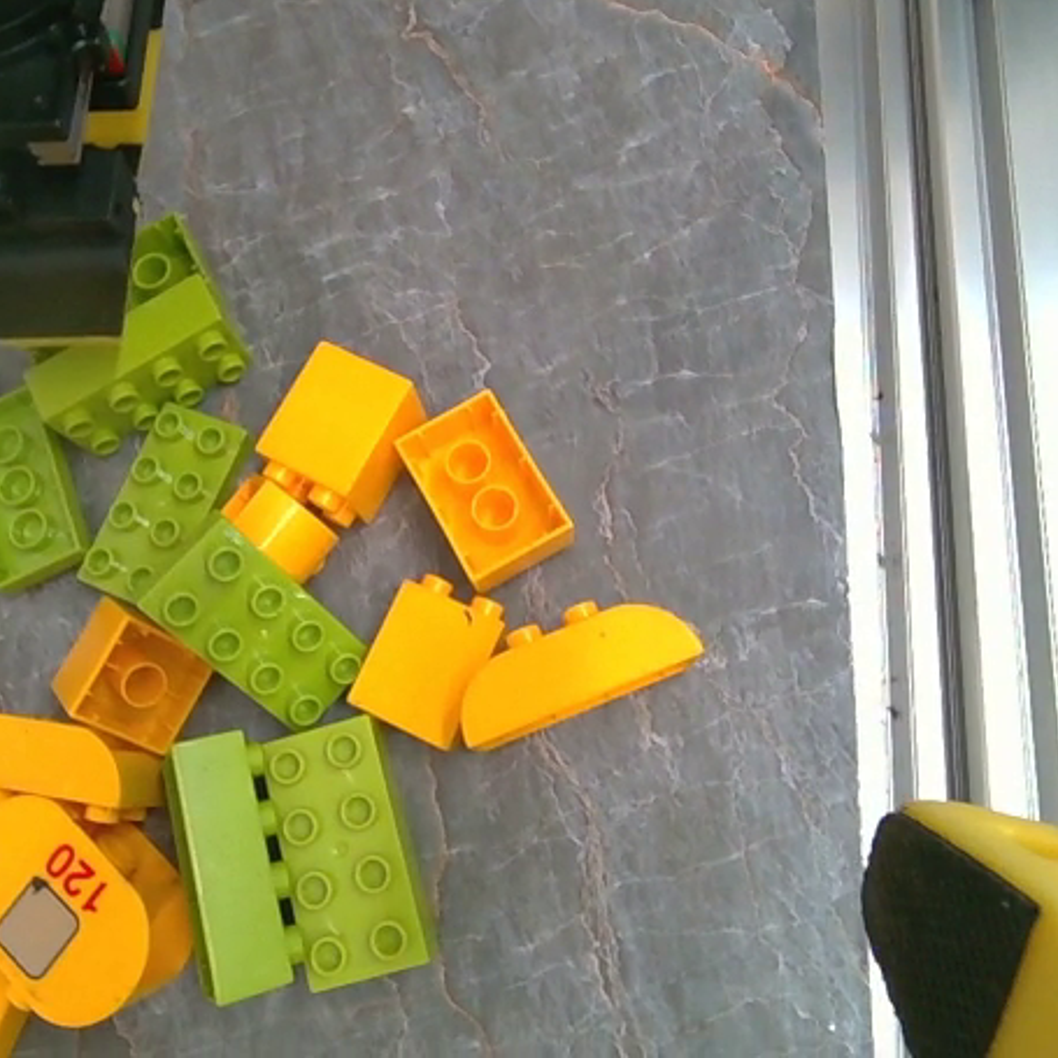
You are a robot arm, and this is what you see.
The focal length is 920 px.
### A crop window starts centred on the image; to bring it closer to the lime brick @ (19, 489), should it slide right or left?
left

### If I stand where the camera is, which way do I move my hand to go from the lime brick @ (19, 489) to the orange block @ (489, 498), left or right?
right

